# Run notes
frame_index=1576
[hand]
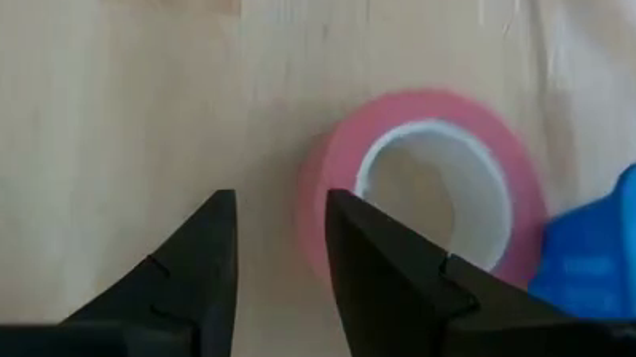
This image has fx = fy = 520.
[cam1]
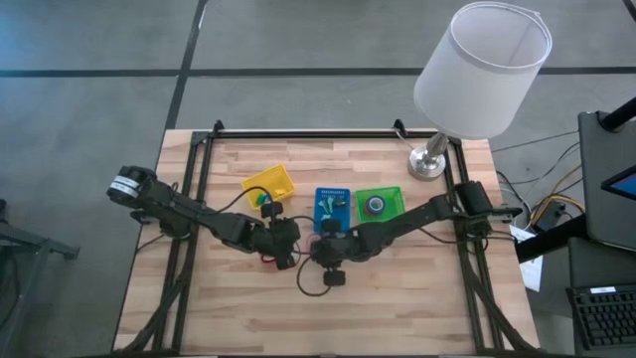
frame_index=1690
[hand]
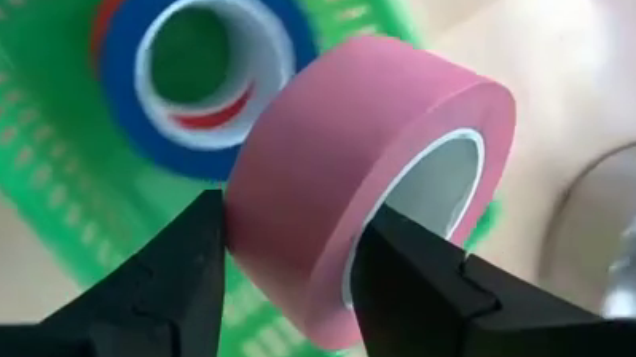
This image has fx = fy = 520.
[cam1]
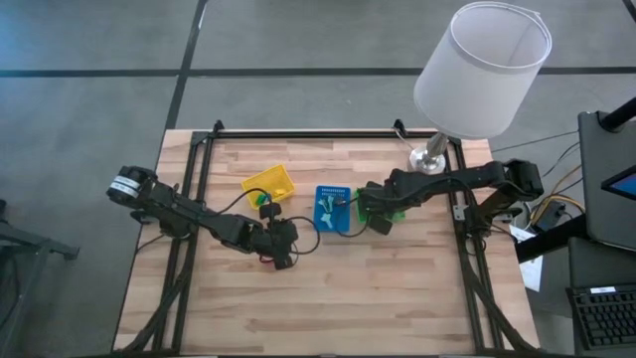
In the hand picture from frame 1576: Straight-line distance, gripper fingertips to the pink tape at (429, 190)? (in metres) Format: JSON {"value_m": 0.064}
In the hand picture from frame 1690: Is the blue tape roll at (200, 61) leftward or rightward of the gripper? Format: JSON {"value": "left"}
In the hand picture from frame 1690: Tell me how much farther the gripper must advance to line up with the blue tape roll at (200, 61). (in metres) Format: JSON {"value_m": 0.087}
